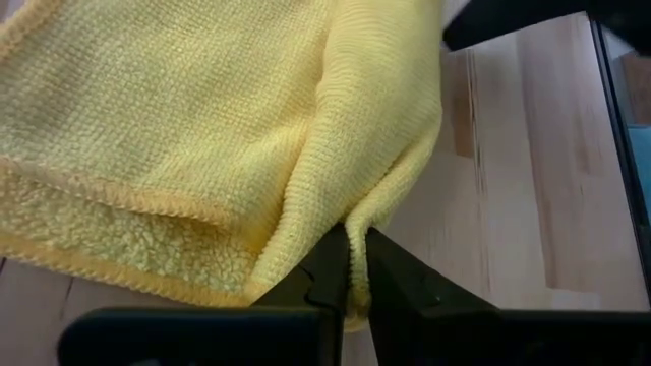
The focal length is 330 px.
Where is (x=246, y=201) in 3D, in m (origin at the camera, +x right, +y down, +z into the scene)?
(-0.020, 0.004, 0.080)

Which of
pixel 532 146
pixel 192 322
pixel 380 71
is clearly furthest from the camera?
pixel 532 146

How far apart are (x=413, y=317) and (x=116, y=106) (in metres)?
0.081

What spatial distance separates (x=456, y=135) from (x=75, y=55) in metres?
0.123

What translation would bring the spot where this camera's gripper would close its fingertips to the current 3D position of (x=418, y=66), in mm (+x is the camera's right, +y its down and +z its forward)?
(21, -59, 1)

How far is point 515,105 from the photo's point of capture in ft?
0.486

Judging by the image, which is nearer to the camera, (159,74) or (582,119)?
(159,74)

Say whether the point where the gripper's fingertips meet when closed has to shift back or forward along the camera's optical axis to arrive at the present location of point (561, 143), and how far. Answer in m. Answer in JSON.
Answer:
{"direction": "forward", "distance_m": 0.047}

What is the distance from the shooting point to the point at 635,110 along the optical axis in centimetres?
19.4

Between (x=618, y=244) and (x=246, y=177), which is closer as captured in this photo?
(x=246, y=177)

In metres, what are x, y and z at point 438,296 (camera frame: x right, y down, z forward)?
(0.021, 0.021, 0.062)

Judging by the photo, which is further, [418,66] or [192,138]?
[418,66]

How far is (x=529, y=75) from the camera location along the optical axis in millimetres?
158

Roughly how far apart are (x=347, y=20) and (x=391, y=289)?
0.086 meters

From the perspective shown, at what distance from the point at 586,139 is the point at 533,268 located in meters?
0.084

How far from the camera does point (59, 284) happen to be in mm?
66

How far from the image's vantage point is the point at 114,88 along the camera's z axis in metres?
0.079

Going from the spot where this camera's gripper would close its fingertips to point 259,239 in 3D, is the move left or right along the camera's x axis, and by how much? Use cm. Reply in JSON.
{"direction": "left", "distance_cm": 2.8}

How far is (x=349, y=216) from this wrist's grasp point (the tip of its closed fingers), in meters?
0.020

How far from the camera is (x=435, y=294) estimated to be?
0.063m

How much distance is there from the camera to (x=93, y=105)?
0.076 m

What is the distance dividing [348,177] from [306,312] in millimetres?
59

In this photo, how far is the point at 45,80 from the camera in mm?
73

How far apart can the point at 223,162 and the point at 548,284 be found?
0.134 meters

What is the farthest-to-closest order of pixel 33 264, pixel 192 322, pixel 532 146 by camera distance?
pixel 532 146, pixel 33 264, pixel 192 322

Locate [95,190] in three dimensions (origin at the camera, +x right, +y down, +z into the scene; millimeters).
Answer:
(-51, 1, 71)

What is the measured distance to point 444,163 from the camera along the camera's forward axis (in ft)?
0.393
